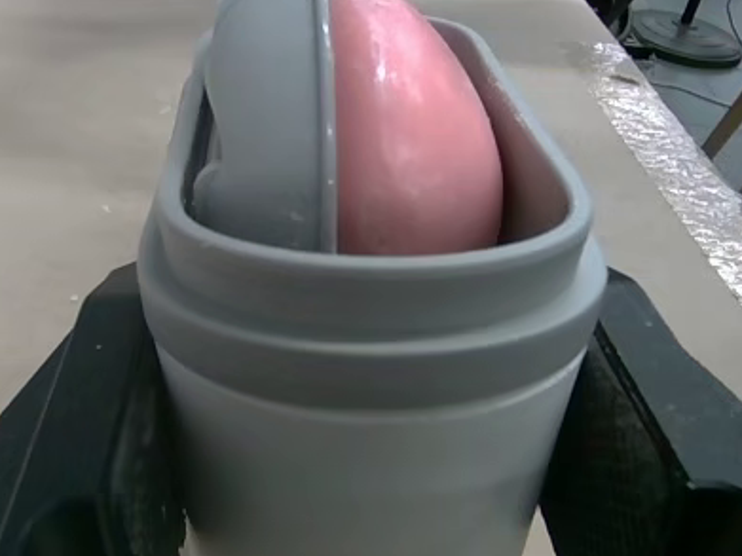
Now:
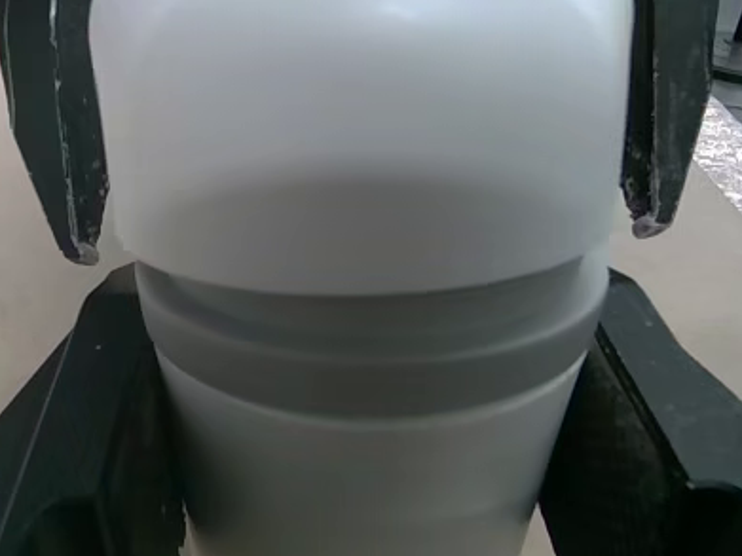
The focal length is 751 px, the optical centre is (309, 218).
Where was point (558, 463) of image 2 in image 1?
on the gripper
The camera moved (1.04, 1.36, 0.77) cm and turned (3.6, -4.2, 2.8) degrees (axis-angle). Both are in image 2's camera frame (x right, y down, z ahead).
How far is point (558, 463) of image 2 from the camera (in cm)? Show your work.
Match in image 1: it moves with the camera, so can't triangulate
Depth ≈ 7.5 cm
